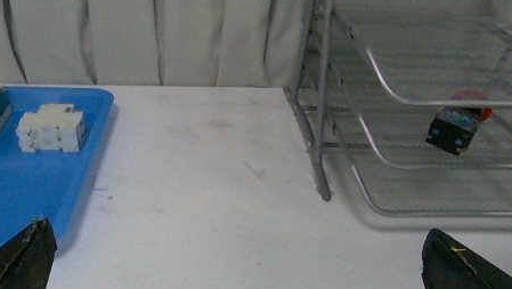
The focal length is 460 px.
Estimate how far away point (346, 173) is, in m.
0.564
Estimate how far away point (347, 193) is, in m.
0.529
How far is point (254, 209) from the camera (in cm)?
50.5
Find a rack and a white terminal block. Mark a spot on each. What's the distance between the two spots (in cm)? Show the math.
Rack: pixel (422, 25), depth ≈ 67.9 cm
White terminal block: pixel (51, 128), depth ≈ 57.6 cm
Difference in the image plane ≈ 54.6 cm
Depth difference = 67.9 − 57.6 = 10.3 cm
Straight-line distance = √(difference in the image plane² + depth difference²) = √(54.6² + 10.3²) = 55.6 cm
